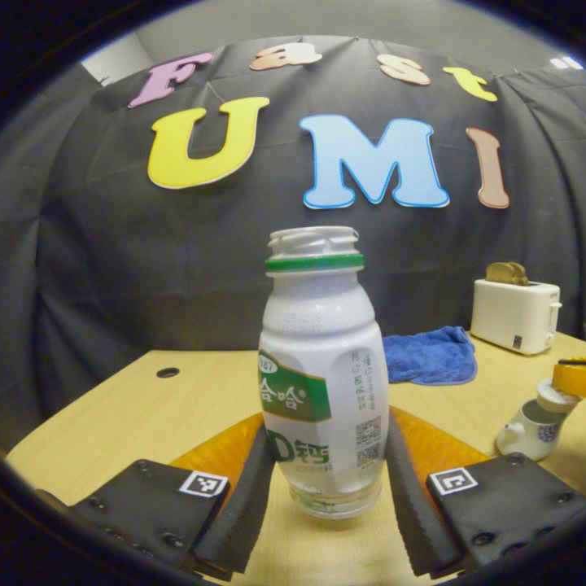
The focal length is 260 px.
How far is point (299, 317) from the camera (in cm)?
9.1
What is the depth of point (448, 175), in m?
0.587
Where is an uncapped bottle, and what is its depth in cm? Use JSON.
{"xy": [322, 373], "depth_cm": 8.8}
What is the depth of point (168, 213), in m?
0.541
